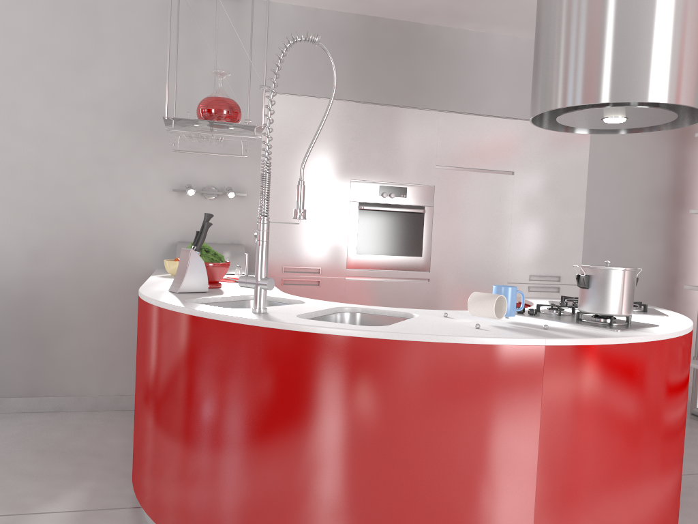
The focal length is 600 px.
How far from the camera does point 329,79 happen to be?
3.95 m

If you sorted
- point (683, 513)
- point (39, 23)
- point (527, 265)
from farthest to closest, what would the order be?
point (527, 265) > point (39, 23) > point (683, 513)

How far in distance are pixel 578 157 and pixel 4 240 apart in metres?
3.86

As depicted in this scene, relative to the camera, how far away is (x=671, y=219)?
466 centimetres

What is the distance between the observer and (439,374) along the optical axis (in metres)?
1.69

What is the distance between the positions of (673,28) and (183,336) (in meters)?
1.96

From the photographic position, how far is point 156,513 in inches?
84.1

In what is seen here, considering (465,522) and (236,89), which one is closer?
(465,522)

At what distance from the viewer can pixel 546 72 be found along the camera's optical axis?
7.52 feet

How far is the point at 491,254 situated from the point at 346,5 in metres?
1.94

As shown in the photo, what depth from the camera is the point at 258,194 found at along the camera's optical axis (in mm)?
3877

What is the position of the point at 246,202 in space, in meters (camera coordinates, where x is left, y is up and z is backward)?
(0.66, 0.38, -3.86)

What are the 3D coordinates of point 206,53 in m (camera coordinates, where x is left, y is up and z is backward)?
(0.89, 1.29, -3.75)

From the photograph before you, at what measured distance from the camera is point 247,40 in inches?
150

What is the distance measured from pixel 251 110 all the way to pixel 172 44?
0.61m

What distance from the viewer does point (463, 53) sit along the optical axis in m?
4.17

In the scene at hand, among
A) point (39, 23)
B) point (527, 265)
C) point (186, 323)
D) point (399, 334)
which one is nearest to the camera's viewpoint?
point (399, 334)

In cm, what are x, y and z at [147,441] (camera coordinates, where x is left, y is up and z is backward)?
(74, -65, -221)

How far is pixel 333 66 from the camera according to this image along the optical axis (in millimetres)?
1984

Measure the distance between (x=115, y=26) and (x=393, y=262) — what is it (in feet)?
7.44

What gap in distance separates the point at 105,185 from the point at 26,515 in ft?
6.42

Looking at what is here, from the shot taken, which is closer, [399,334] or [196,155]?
[399,334]

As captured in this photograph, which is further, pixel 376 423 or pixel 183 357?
pixel 183 357
